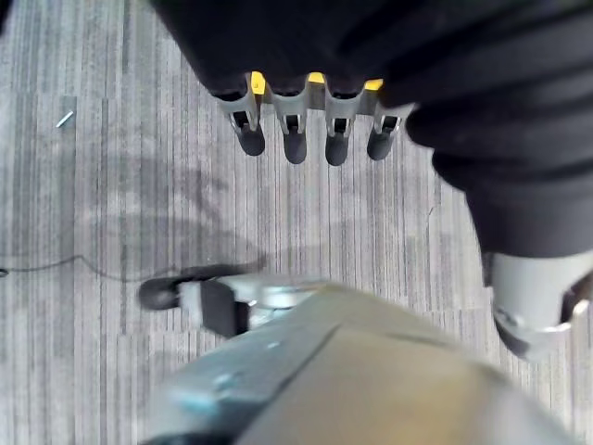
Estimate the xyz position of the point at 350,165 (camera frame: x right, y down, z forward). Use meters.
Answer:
(0.115, -0.179, 0.697)

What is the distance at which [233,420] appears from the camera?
0.15 m

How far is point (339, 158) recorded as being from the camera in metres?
0.22

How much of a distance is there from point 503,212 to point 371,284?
65.7 cm

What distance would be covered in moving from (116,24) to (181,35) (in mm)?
736

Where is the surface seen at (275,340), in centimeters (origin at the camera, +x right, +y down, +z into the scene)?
(-1.9, 7.0, 20.1)

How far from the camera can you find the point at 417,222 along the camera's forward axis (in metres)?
0.74

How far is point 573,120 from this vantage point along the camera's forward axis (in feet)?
0.18

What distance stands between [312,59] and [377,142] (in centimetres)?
13.4

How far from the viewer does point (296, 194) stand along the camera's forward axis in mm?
664

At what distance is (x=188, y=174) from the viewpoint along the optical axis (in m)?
0.61

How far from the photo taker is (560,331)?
0.09 metres

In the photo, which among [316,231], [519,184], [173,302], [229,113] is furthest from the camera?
[316,231]

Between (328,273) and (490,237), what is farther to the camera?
(328,273)

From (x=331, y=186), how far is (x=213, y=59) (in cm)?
62.9

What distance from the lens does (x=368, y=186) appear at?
2.338 ft

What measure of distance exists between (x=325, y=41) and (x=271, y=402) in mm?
157

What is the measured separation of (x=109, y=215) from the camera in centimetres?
57.9

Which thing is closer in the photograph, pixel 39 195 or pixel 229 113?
pixel 229 113

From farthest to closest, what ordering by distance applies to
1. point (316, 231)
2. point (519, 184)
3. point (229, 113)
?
point (316, 231)
point (229, 113)
point (519, 184)

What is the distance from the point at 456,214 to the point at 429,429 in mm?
722

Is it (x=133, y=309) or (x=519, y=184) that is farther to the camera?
(x=133, y=309)

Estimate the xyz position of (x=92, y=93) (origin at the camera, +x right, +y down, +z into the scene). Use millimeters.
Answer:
(-422, -294, 580)
